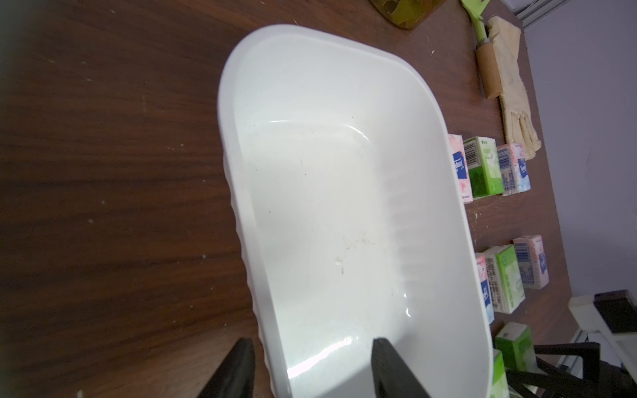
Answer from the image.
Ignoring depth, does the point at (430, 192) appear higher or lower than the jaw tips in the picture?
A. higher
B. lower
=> A. higher
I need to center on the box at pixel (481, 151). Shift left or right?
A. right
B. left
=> A. right
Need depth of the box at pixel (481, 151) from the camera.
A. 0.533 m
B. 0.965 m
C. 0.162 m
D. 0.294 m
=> D. 0.294 m
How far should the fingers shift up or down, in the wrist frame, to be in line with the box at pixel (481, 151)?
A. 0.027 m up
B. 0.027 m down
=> A. 0.027 m up
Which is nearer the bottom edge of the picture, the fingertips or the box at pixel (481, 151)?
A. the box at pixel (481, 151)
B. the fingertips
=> B. the fingertips
